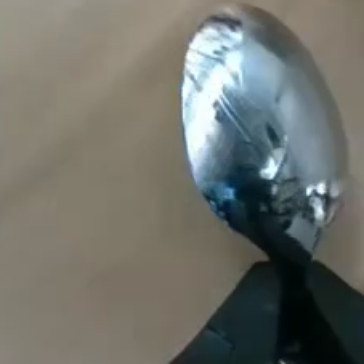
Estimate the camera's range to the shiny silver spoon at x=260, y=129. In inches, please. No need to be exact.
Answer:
4 inches
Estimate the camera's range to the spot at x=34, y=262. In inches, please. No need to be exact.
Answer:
4 inches
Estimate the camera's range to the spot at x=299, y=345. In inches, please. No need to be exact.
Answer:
3 inches
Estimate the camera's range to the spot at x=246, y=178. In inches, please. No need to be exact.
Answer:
4 inches
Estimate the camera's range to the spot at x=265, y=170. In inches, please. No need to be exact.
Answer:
4 inches
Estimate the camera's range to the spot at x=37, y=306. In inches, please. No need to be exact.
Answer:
4 inches
